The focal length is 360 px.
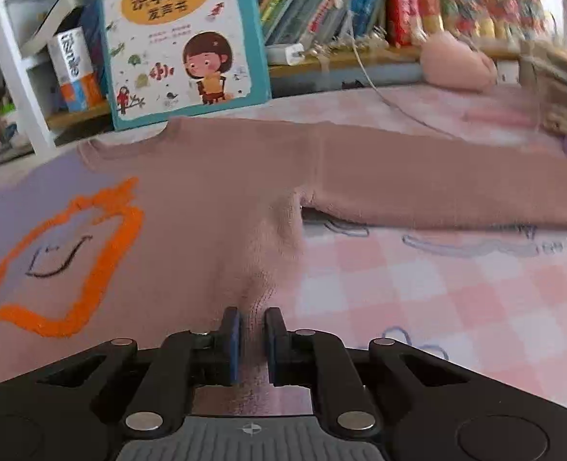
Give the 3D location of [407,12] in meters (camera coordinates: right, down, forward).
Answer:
(0.204, -0.341, 0.474)

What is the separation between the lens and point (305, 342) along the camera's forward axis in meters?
0.095

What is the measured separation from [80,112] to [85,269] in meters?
0.430

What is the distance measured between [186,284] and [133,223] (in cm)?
10.4

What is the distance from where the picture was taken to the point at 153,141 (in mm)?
368

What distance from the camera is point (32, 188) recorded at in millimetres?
353

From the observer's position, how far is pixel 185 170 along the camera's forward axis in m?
0.306

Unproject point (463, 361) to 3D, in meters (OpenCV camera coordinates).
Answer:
(0.081, 0.057, 0.138)

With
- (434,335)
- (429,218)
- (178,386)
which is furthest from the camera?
(429,218)

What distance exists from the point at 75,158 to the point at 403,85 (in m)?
0.446

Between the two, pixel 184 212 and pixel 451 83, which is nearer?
pixel 184 212

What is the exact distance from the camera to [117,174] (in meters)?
0.331

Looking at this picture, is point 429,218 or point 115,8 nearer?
point 429,218

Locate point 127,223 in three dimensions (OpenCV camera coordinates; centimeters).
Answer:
(-11.6, -0.5, 25.3)

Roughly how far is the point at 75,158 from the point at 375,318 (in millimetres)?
395

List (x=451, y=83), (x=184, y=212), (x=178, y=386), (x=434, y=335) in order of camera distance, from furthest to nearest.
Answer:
(x=451, y=83), (x=184, y=212), (x=434, y=335), (x=178, y=386)

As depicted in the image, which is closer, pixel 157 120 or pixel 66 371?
pixel 66 371

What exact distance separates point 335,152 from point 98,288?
0.652 ft

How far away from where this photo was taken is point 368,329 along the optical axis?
0.162 meters

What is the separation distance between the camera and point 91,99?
52.3 cm

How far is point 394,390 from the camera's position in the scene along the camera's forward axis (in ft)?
0.230

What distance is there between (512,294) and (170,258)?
0.623 feet

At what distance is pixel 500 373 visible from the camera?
0.421 feet
